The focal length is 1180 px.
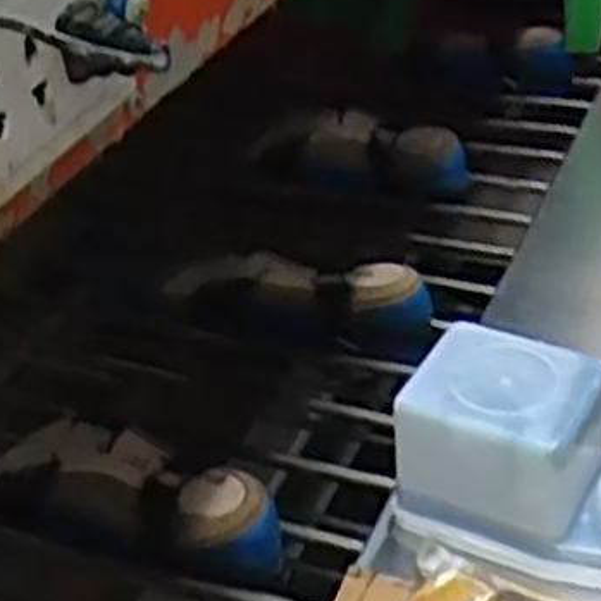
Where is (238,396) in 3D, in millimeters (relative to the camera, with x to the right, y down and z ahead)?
(-55, 86, 1057)

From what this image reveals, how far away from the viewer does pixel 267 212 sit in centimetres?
124.7

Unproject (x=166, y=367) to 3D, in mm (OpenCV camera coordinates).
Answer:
(-121, 61, 1071)

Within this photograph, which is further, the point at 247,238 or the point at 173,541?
the point at 247,238

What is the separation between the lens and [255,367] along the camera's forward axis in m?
1.040

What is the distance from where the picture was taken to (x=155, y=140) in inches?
49.92

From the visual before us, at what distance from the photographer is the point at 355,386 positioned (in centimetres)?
100.7

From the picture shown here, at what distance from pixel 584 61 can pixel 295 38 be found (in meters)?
0.364

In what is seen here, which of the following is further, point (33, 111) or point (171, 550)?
point (171, 550)

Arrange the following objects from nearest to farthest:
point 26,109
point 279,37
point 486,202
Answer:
1. point 26,109
2. point 486,202
3. point 279,37

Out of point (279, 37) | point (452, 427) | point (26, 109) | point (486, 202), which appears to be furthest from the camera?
point (279, 37)

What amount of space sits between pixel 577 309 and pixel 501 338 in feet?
0.738

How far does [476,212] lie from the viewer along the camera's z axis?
1.184 meters

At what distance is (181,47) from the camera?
19.31 inches

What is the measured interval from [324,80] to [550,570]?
931 mm

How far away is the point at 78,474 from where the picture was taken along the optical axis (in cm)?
84.6

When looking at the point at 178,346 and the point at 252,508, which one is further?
the point at 178,346

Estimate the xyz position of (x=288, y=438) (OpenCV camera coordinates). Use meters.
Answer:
(-0.011, 0.121, 1.046)

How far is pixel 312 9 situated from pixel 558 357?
2.695 feet

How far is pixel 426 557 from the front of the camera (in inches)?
29.49

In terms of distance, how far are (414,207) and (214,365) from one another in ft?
0.889

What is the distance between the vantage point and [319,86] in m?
1.545

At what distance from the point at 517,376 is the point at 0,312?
1.785ft
